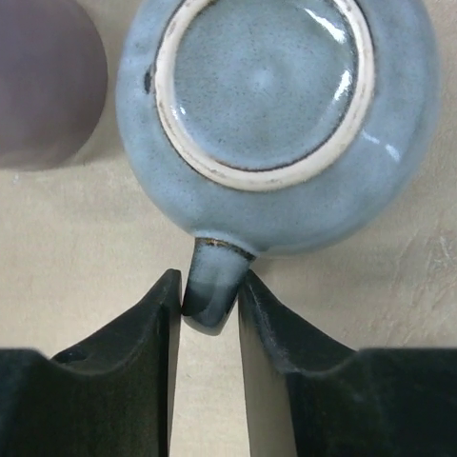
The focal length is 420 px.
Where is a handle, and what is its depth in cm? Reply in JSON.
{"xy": [222, 261], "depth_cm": 11.9}
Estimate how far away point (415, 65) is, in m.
0.097
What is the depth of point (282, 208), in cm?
10.6
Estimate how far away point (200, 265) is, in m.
0.122
